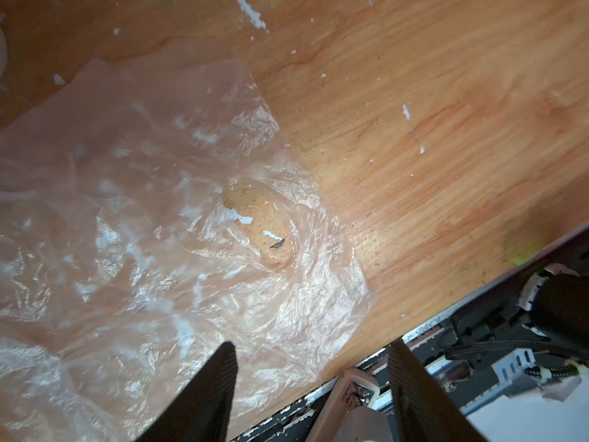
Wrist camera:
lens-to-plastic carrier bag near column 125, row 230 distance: 20.2 cm
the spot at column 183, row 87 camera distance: 18.4 cm
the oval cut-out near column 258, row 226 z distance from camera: 21.1 cm
